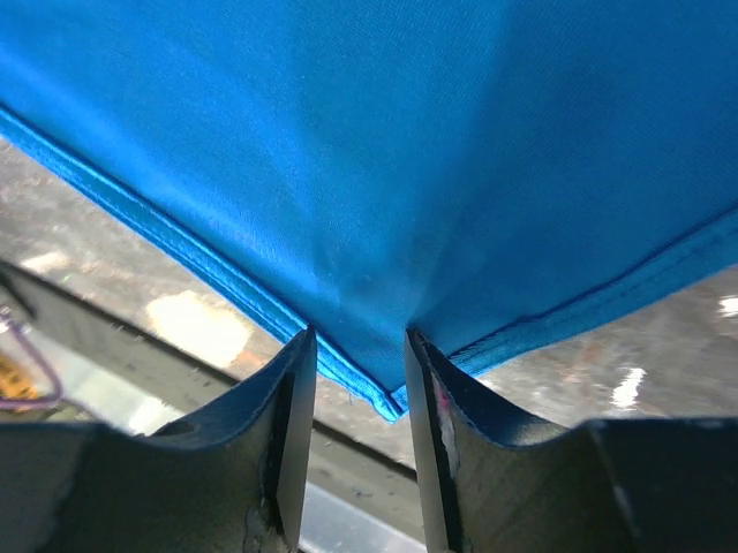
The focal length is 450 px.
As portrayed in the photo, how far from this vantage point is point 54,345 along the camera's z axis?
1.405ft

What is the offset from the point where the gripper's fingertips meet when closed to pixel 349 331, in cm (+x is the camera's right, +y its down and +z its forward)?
(-0.4, -0.1, 1.4)

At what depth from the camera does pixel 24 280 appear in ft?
1.085

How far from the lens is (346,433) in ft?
0.831

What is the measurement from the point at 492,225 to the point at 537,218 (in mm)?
10

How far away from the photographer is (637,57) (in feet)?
0.234

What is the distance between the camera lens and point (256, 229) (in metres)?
0.150

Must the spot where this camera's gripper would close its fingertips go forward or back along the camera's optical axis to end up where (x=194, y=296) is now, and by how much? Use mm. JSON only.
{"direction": "forward", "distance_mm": 66}

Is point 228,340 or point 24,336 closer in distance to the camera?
point 228,340

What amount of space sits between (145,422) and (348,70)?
0.511 m

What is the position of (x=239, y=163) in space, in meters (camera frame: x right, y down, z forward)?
(-0.037, -0.034, 0.132)

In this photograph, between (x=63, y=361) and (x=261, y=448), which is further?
(x=63, y=361)

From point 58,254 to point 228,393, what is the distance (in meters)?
0.226

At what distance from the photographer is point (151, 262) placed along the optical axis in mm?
209

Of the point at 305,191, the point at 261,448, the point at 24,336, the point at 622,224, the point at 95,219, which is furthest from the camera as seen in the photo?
the point at 24,336

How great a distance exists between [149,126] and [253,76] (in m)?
0.050

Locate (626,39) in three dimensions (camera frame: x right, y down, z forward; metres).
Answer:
(0.041, -0.038, 0.070)

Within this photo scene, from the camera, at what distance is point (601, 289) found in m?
0.104

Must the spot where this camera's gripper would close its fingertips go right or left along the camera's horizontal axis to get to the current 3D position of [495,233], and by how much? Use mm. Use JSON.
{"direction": "right", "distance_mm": 32}

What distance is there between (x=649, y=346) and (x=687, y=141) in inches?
2.21

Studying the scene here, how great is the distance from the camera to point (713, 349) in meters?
0.104

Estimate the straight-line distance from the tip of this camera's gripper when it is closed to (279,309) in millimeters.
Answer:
39

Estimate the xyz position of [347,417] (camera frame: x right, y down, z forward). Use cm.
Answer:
(-1.0, 7.3, 23.6)

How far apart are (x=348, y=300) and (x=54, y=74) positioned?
117 millimetres

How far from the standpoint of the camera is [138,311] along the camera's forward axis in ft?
0.875

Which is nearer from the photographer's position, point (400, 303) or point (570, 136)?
point (570, 136)

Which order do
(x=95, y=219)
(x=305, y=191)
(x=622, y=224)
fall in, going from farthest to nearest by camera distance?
1. (x=95, y=219)
2. (x=305, y=191)
3. (x=622, y=224)
